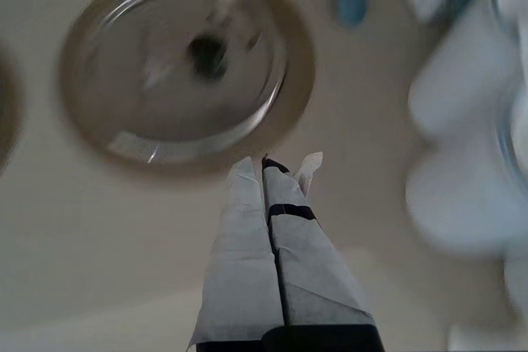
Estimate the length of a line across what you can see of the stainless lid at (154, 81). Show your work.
Physical size ≈ 26.3 cm
Edges: (61, 81), (281, 81)
Apparent size = 281 - 61 = 220 px
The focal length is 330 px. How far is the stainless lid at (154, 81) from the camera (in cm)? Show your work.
Depth = focal length * physical size / apparent size = 330 * 26.3 / 220 = 39.5 cm
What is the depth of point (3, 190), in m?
0.35
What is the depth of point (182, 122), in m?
0.37
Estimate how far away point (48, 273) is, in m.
0.33
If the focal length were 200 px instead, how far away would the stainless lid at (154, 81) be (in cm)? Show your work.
Depth = focal length * physical size / apparent size = 200 * 26.3 / 220 = 23.9 cm
